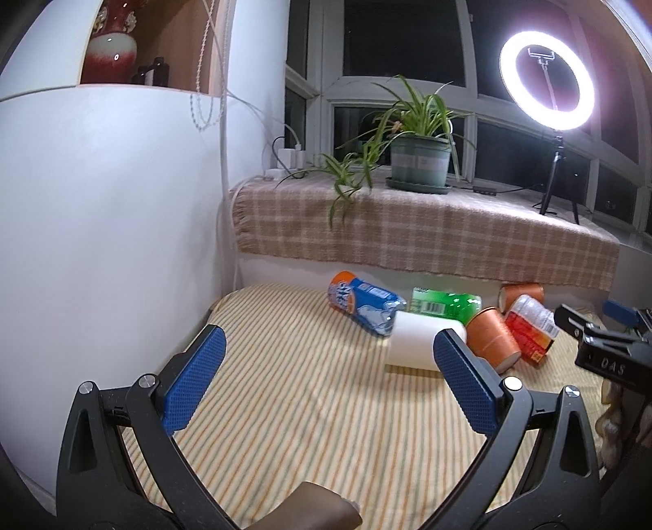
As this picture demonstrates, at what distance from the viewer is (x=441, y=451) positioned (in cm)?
18.6

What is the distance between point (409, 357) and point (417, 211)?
9.49 inches

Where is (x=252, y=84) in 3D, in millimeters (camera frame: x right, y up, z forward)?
(-173, 407, 466)

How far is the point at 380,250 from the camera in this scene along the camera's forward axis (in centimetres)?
44.3

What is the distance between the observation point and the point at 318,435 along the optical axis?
0.218 m

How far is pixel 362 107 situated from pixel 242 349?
3.683 ft

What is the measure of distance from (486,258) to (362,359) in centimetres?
29.2

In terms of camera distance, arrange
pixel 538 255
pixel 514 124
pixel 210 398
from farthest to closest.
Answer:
pixel 514 124, pixel 538 255, pixel 210 398

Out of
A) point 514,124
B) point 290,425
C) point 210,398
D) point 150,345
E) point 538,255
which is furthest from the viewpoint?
point 514,124

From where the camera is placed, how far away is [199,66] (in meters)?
0.293

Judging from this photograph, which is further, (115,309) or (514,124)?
(514,124)

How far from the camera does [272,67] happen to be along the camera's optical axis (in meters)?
0.529

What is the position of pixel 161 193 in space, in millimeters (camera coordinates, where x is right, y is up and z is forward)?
(-250, 98, 312)

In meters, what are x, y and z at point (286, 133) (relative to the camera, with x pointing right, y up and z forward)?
(-0.126, 0.394, 0.712)

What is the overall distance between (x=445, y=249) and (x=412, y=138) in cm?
22.7

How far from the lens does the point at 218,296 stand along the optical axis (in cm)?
49.5

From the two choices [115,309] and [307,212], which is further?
[307,212]

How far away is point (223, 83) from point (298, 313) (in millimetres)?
469

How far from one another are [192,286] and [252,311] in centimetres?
12.2

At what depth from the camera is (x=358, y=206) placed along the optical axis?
42.2 centimetres

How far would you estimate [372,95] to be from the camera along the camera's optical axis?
94.8cm

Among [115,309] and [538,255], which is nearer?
[115,309]

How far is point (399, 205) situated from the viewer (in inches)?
15.98
